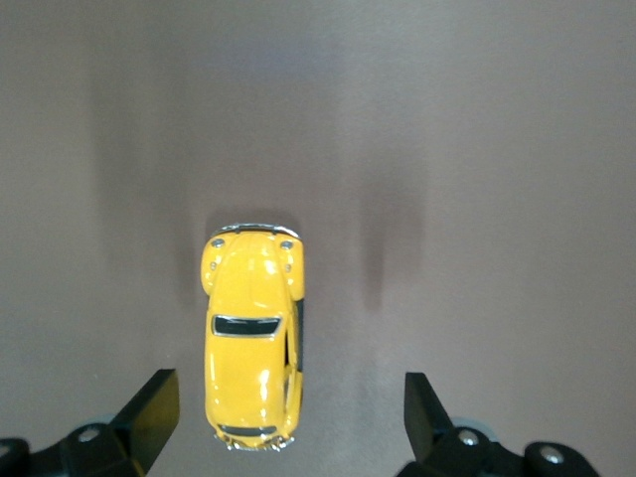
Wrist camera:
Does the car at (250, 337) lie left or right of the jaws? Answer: left
